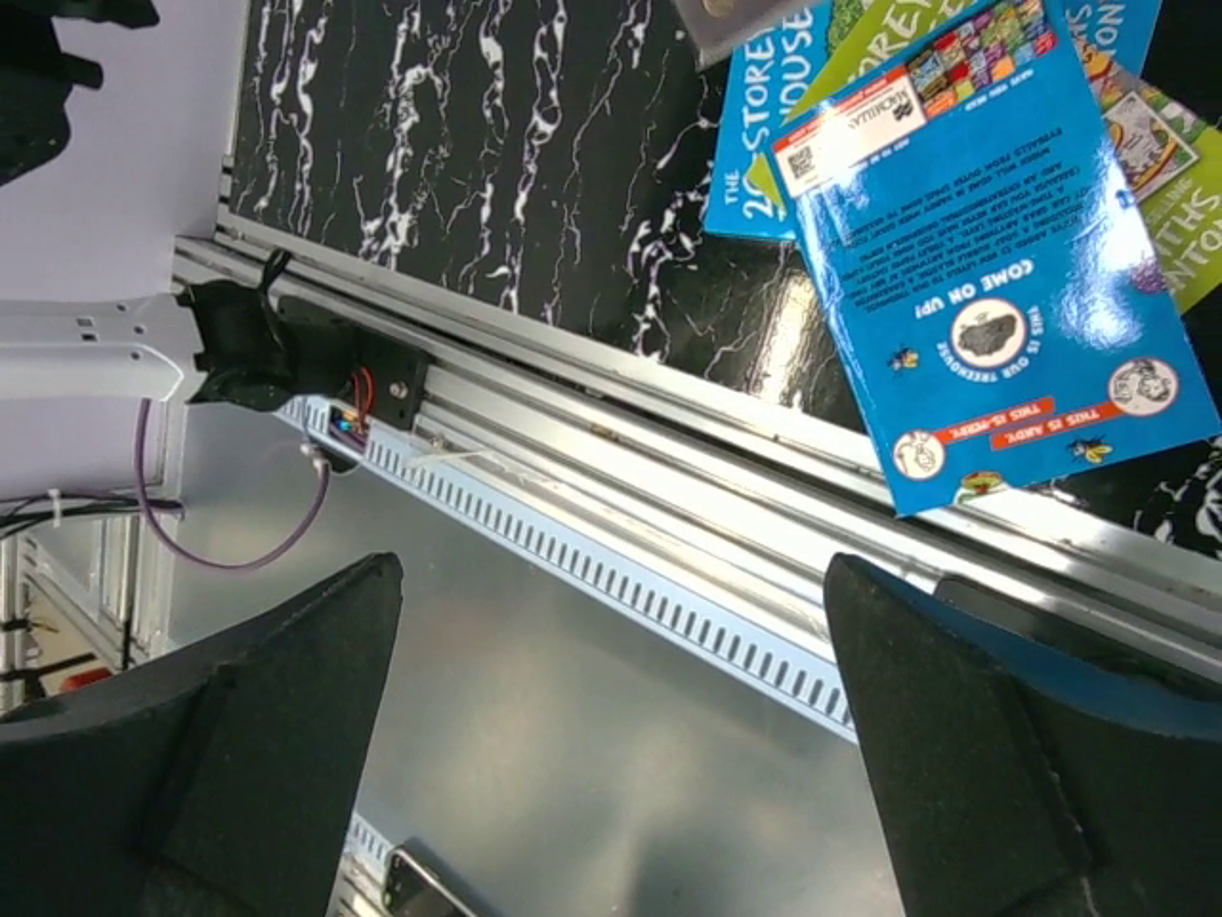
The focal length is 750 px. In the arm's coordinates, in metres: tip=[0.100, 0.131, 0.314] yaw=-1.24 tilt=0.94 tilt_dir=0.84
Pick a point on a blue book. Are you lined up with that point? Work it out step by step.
Blue book: at (1003, 319)
Going straight down, the gripper lands at: (906, 466)
Error right in the image ~ 0.040 m
Error up in the image ~ 0.065 m
Image right, in the arm's axes = (cos(yaw), sin(yaw)) = (cos(-1.24), sin(-1.24)) = (0.325, -0.946)
Image up, in the arm's axes = (-sin(yaw), cos(yaw)) = (0.946, 0.325)
Move = error right * image right + error up * image up = 0.040 * (0.325, -0.946) + 0.065 * (0.946, 0.325) = (0.074, -0.017) m
Goal = tip + move = (0.100, 0.131) + (0.074, -0.017) = (0.174, 0.114) m
Distance to move = sqrt(0.074**2 + (-0.017)**2) = 0.076 m
Lined up (within 0.02 m)? 0.076 >= 0.02, so no
